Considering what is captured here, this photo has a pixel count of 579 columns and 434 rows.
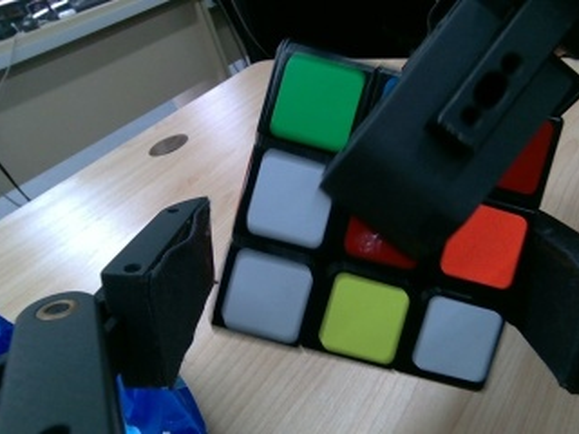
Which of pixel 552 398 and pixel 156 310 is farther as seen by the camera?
pixel 552 398

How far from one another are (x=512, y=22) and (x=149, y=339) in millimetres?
82

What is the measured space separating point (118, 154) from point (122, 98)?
124.6cm

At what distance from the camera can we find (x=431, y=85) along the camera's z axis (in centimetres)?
6.2

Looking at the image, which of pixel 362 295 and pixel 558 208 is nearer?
pixel 362 295

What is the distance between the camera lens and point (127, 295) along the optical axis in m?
0.072

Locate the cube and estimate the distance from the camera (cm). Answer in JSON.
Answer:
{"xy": [286, 198], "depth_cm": 9.2}

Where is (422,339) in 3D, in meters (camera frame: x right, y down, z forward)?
(0.031, 0.028, 0.090)

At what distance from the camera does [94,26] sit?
143.9cm

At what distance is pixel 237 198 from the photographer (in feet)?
1.107

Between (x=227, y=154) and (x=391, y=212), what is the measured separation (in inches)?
14.09

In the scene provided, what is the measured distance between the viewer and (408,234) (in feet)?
0.224

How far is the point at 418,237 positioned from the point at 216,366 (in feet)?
0.575

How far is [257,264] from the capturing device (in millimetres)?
94

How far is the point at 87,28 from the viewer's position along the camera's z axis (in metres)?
1.425

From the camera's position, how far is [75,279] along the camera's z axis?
1.023 feet

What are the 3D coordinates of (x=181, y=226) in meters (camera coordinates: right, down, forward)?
(-0.023, 0.002, 0.087)
